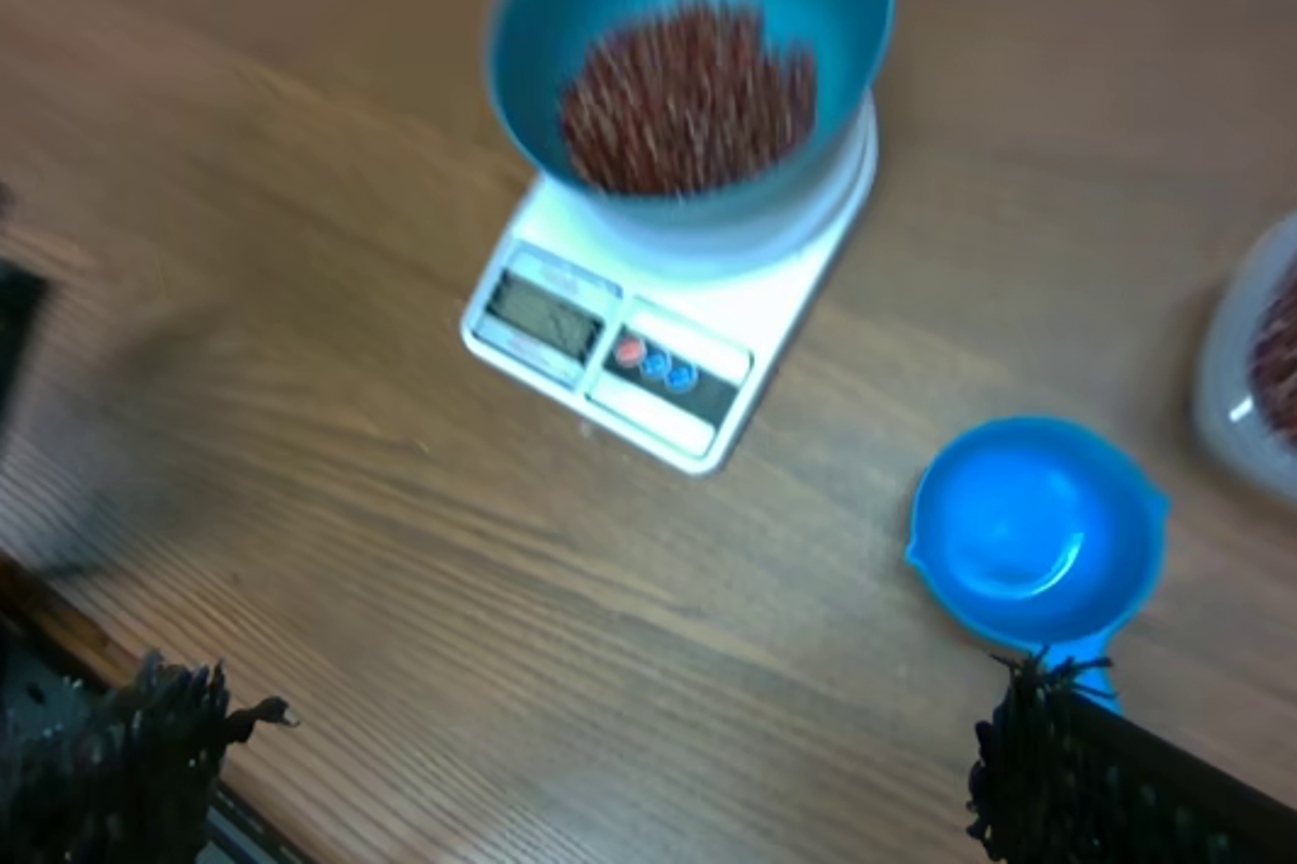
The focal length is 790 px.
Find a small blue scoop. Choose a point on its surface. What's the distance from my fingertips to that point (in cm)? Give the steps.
Where the fingertips would meet: at (613, 712), depth ≈ 9.5 cm
Small blue scoop: at (1037, 529), depth ≈ 33.8 cm
Ahead = object depth - fingertip depth = 33.8 - 9.5 = 24.3 cm
Right of the fingertips ≈ 18.2 cm
Down from the fingertips ≈ 1.1 cm
Straight-line distance = sqrt(ahead^2 + right^2 + down^2) = sqrt(24.3^2 + 18.2^2 + 1.1^2) = 30.4 cm
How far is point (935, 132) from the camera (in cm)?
39.1
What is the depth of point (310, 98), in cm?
49.5
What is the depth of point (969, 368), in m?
0.365
